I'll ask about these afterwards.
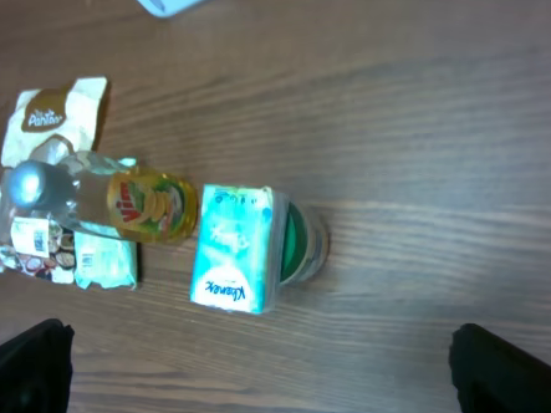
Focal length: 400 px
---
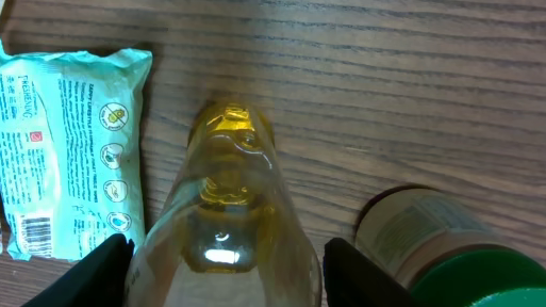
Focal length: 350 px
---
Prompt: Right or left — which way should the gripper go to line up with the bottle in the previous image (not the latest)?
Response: Left.

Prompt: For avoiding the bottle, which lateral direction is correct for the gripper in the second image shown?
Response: Left.

